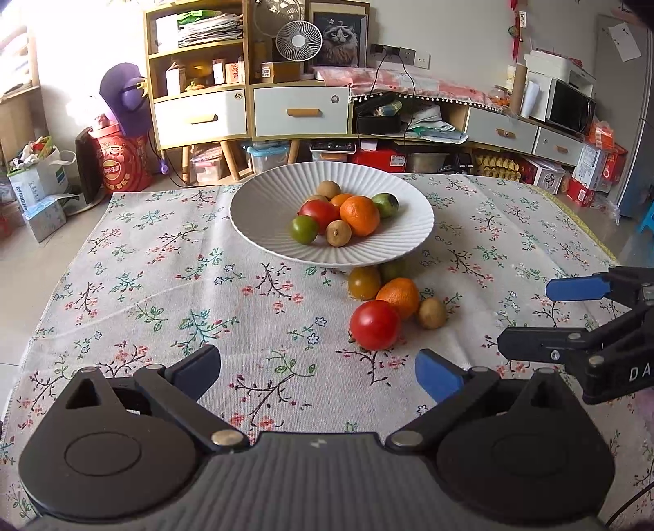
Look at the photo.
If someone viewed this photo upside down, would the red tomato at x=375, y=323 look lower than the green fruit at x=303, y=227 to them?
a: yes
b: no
b
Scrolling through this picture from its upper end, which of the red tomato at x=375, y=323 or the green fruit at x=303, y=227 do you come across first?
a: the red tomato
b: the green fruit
b
